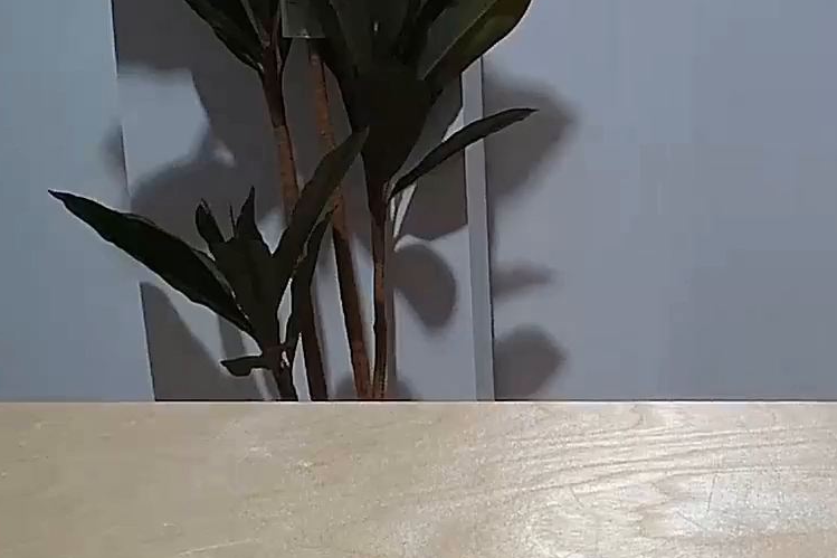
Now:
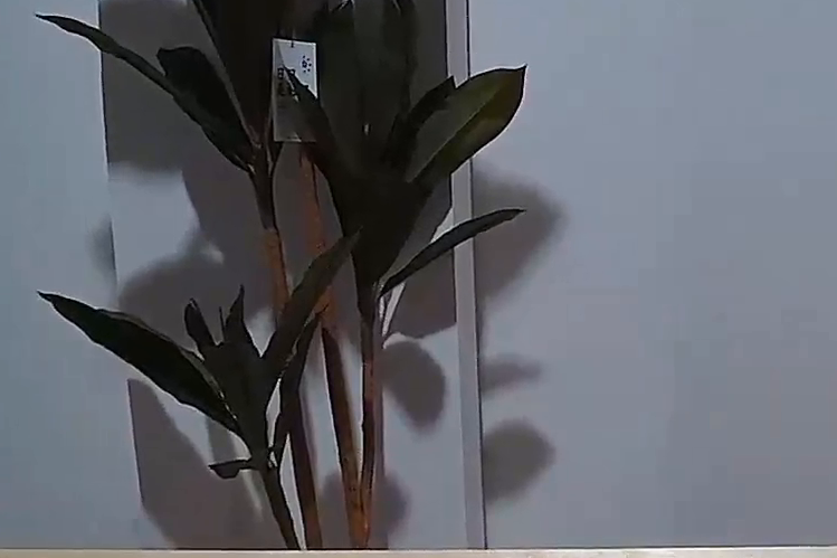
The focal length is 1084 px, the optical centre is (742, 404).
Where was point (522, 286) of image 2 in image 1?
[534, 188]
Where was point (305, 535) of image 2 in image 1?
hidden
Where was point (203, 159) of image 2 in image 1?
[213, 58]
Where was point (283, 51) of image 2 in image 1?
out of view
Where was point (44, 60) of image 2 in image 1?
out of view
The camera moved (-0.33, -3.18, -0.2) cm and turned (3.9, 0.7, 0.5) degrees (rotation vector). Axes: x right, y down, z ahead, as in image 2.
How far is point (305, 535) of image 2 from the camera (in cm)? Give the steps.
Match in image 1: hidden, so can't triangulate
Depth by eye ~ 154.9 cm
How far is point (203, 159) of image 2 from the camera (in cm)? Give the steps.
Match in image 1: (213, 58)
Lens distortion: too large to triangulate
Depth by eye ~ 150.0 cm
